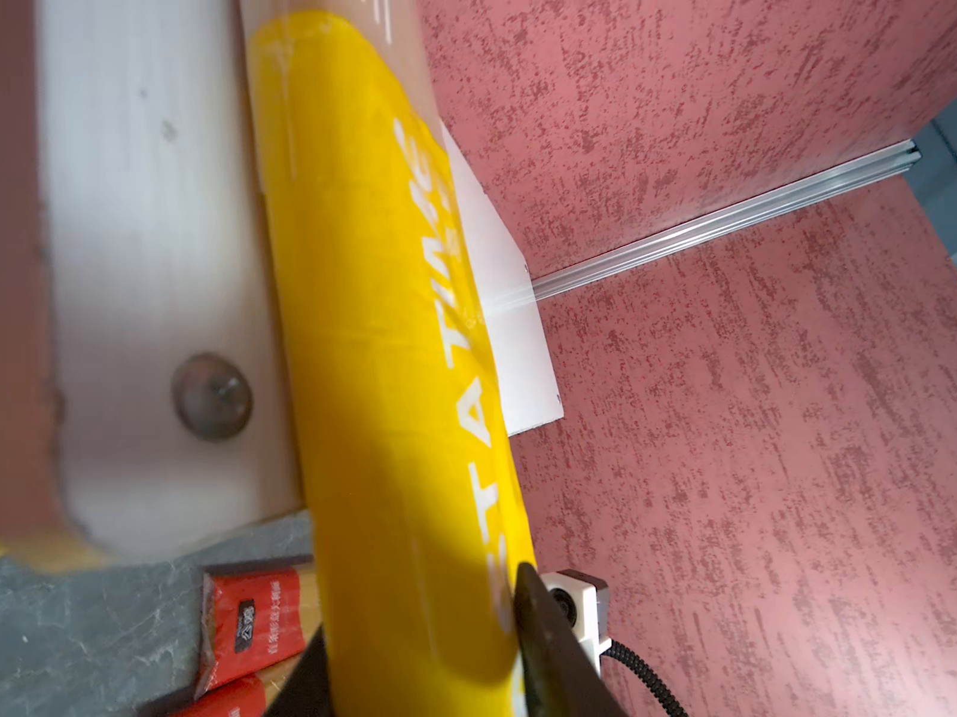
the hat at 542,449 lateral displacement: Not in view
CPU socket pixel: Not in the image
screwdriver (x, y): Not found
